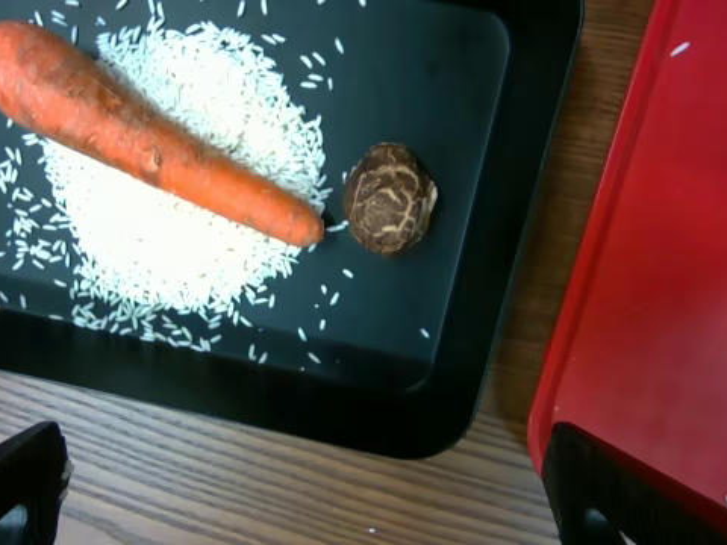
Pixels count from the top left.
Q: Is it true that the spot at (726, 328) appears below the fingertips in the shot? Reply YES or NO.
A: NO.
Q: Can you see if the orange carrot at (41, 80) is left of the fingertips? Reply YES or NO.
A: YES.
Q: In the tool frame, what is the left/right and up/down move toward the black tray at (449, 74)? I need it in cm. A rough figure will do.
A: 6 cm right and 6 cm up.
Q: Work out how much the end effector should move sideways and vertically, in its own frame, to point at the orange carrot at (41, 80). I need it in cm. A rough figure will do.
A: 10 cm left and 6 cm up.
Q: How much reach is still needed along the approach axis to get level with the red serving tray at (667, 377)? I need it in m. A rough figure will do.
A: 0.10 m.
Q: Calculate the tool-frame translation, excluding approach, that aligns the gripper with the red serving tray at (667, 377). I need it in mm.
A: 157 mm right and 62 mm down.
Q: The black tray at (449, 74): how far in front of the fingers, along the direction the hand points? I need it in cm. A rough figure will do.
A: 14 cm.
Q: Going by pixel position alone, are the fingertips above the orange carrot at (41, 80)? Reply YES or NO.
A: NO.
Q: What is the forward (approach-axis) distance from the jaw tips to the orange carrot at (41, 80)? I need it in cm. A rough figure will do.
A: 12 cm.
